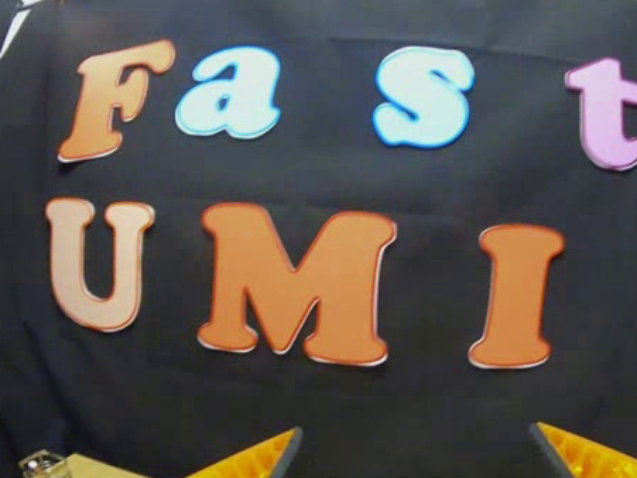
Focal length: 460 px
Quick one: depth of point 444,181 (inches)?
31.1 inches
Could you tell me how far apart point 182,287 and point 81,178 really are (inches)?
14.1 inches
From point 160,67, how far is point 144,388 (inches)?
29.3 inches
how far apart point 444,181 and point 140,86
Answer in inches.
26.6 inches
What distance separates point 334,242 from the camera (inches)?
31.2 inches
